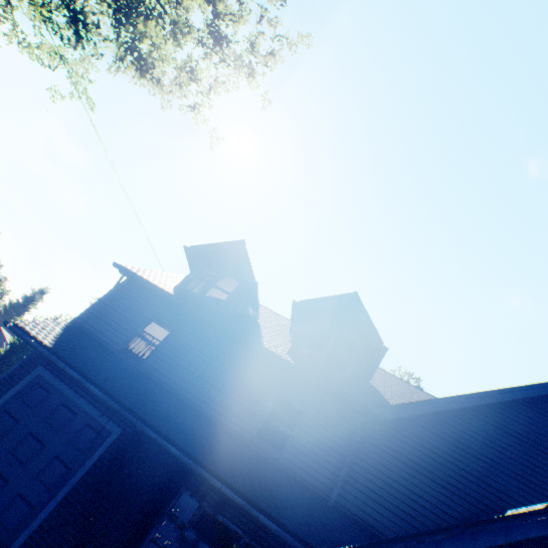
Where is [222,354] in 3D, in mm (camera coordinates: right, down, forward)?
(-1601, 2580, 10381)

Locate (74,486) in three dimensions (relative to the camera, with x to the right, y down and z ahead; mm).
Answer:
(-4774, 5134, 8115)

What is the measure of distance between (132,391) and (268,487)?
425 cm

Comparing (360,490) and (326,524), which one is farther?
(360,490)

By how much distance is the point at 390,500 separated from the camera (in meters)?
7.81

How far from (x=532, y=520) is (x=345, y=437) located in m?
4.32

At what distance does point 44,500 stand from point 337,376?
799 centimetres

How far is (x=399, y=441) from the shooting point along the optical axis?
8661 mm

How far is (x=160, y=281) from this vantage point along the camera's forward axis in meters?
12.7

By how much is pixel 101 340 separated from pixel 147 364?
1.86m

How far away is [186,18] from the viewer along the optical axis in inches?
497

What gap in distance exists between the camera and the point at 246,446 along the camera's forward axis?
28.0 feet

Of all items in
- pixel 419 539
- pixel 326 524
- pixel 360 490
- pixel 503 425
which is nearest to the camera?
pixel 419 539

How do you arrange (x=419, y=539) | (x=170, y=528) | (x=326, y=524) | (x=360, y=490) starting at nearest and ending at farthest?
(x=419, y=539) < (x=326, y=524) < (x=360, y=490) < (x=170, y=528)

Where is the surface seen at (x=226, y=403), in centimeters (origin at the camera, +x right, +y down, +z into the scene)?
(-133, 374, 937)

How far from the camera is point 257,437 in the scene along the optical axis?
1798 cm

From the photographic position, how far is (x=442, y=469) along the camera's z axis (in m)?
8.23

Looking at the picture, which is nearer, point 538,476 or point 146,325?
point 538,476

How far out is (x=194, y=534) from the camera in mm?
7451

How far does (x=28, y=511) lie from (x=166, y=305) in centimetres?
609

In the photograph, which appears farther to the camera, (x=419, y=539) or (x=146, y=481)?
(x=146, y=481)

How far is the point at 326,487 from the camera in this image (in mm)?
8014

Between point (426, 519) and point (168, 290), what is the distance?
10.1 m
